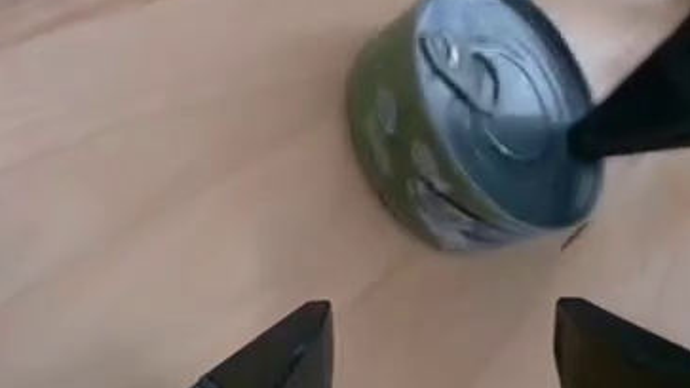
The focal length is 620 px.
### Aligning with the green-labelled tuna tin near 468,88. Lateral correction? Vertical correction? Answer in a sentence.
Shift it 1.6 centimeters right and 3.0 centimeters up.

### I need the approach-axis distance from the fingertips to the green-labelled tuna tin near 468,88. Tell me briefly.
Roughly 8.7 centimeters.

